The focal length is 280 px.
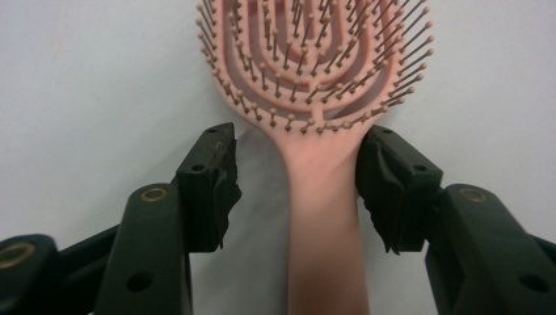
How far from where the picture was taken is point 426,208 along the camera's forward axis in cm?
7.0

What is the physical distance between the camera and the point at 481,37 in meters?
0.114

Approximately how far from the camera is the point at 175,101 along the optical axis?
0.111 metres

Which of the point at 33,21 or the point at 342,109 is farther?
the point at 33,21

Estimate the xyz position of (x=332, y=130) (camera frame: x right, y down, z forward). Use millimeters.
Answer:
(17, -8, 84)

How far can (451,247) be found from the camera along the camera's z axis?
61mm

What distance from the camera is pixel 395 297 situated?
10.6 cm

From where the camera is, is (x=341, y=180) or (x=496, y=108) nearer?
(x=341, y=180)

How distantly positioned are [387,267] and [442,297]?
0.042m

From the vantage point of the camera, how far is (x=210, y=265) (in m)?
0.106

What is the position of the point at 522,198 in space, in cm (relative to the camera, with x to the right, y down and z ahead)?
(9.5, 1.6, 10.9)

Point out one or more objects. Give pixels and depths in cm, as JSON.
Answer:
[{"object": "brush", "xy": [315, 59], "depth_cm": 8.5}]

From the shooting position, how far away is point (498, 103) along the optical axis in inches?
4.41

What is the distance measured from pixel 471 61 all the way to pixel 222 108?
10.1 centimetres

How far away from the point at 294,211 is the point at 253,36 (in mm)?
54

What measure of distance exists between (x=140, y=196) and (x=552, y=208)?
0.477 feet

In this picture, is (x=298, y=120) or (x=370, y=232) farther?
(x=370, y=232)

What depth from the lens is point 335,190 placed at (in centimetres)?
8.3
